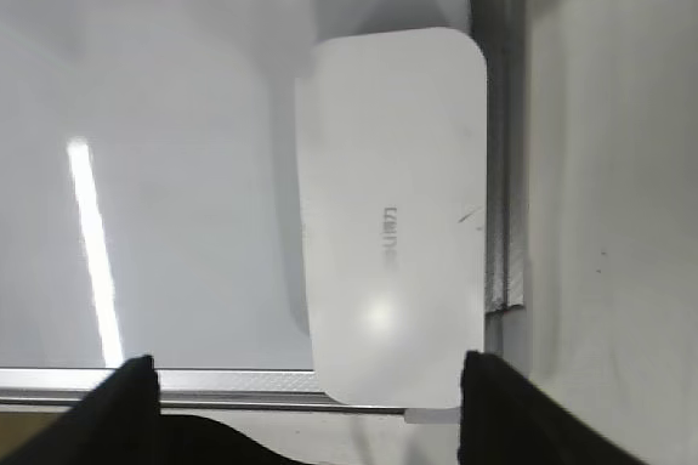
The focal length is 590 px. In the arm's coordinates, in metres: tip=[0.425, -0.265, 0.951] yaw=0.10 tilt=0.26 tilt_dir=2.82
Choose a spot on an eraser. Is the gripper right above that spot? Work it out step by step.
Eraser: pixel (395, 219)
Spot straight below the gripper: (363, 263)
Offset right in the image ≈ 0.011 m
Offset up in the image ≈ 0.016 m
Image right, in the arm's axes = (cos(yaw), sin(yaw)) = (cos(0.10), sin(0.10)) = (0.995, 0.100)
Image up, in the arm's axes = (-sin(yaw), cos(yaw)) = (-0.100, 0.995)
Move = offset right × image right + offset up × image up = 0.011 × (0.995, 0.100) + 0.016 × (-0.100, 0.995) = (0.009, 0.017) m
New position = tip + move = (0.425, -0.265) + (0.009, 0.017) = (0.434, -0.248) m
Length of the move = √(0.009² + 0.017²) = 0.019 m
Lined up (within 0.02 m)? 0.019 < 0.02, so yes
